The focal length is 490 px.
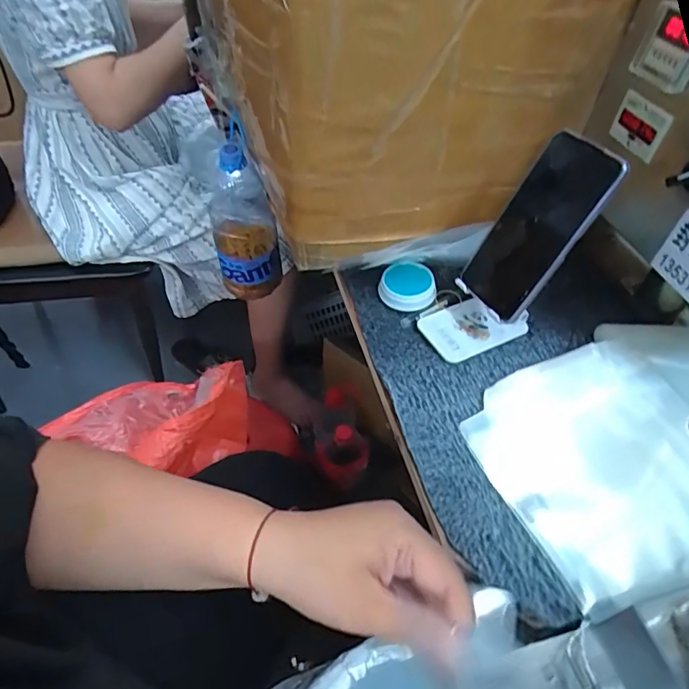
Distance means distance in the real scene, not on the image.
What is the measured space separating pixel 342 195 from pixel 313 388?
32.62 inches

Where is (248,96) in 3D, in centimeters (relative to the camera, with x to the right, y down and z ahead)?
(-10.5, -27.1, 53.9)

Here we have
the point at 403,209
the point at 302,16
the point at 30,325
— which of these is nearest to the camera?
the point at 302,16

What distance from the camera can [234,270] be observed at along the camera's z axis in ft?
2.48

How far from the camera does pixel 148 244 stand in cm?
96.1

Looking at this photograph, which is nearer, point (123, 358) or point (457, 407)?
point (457, 407)

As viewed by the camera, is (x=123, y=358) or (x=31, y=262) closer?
(x=31, y=262)

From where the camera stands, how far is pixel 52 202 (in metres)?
0.95

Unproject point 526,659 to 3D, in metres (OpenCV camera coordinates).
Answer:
(0.124, 0.215, 0.337)

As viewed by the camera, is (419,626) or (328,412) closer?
(419,626)

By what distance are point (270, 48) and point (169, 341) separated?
102.0 centimetres

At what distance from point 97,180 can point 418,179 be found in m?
0.69

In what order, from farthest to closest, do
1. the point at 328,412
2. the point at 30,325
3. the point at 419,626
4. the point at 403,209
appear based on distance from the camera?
the point at 30,325
the point at 328,412
the point at 403,209
the point at 419,626

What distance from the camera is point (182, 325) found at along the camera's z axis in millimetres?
1304

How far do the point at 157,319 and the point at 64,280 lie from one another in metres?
0.30

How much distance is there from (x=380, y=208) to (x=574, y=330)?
0.812ft

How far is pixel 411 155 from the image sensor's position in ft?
1.57

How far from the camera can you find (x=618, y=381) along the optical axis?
0.44 meters

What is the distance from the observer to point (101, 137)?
0.91 meters

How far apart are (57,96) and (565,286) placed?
888mm

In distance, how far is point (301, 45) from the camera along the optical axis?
0.42 meters

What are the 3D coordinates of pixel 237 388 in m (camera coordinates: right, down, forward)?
(-0.158, 0.065, 0.729)

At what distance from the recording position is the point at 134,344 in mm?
1258
